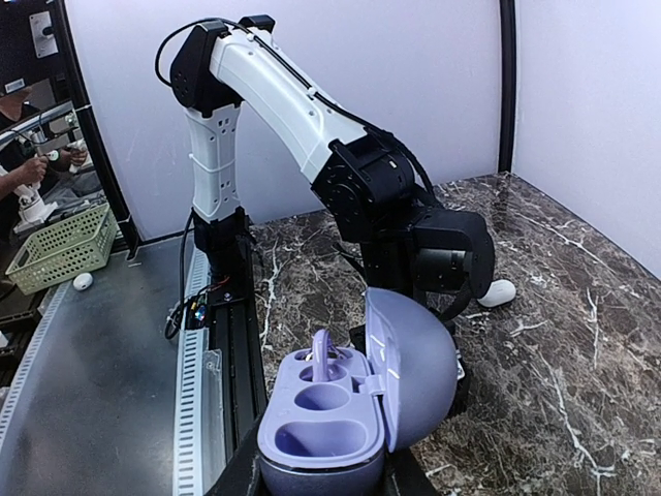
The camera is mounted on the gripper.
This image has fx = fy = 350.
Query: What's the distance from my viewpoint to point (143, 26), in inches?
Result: 21.8
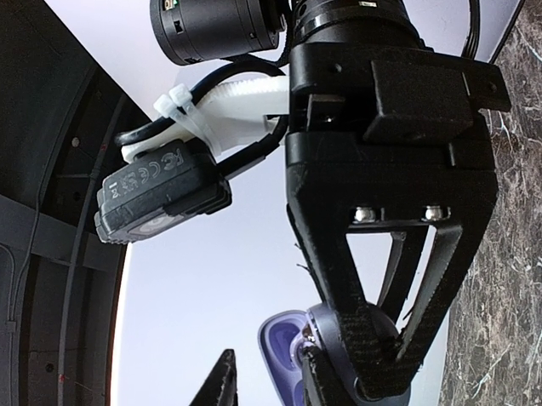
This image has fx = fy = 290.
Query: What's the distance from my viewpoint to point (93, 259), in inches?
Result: 86.2
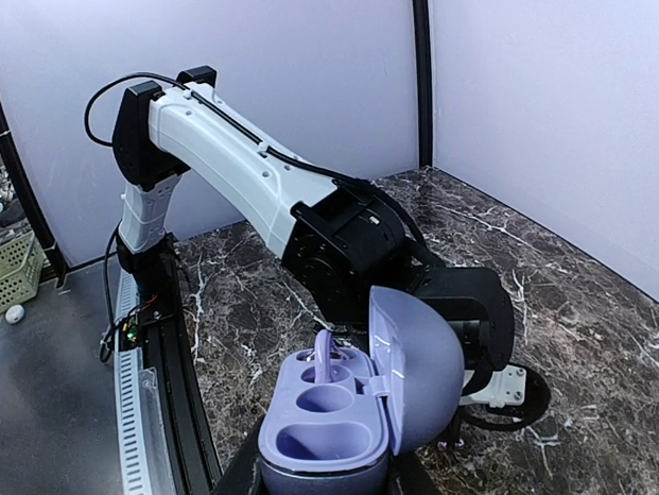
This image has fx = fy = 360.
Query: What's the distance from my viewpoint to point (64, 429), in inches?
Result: 14.7
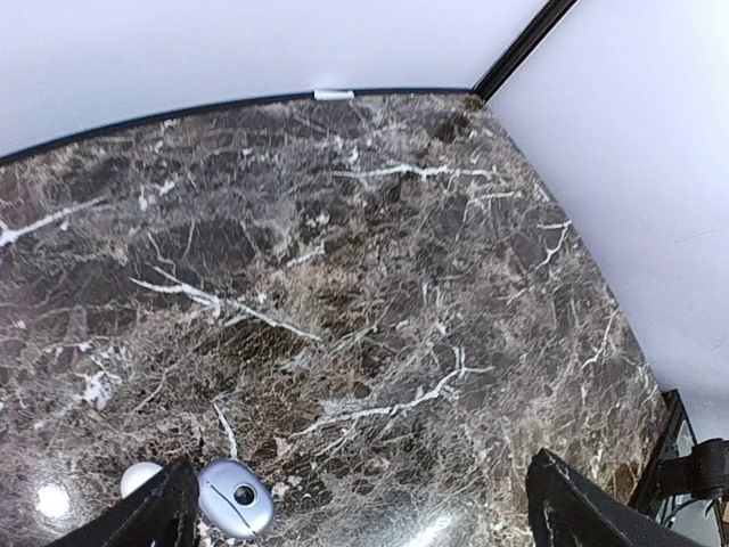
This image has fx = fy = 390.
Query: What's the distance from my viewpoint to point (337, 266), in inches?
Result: 14.8
